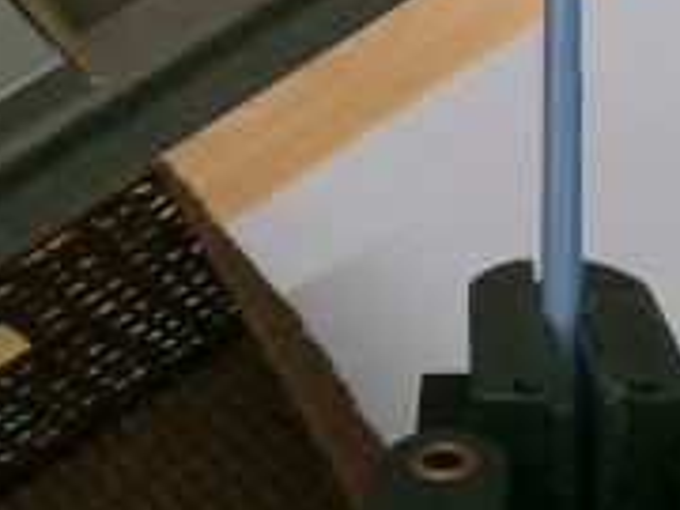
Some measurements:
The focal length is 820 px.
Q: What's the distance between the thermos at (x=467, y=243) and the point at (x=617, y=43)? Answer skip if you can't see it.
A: skip
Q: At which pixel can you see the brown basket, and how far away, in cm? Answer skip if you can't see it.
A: (x=51, y=455), 42.0 cm
